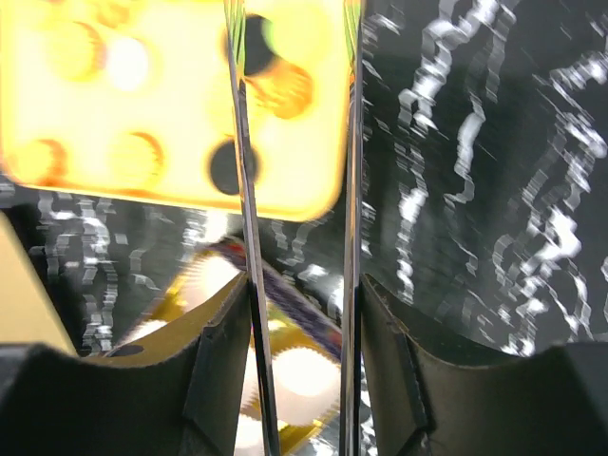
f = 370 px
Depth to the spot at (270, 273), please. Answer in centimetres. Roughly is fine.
32 centimetres
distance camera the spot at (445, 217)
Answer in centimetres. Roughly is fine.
31 centimetres
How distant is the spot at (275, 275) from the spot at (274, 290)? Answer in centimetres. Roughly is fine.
3 centimetres
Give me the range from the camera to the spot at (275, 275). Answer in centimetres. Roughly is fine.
33 centimetres
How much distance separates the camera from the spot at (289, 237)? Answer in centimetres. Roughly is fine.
33 centimetres
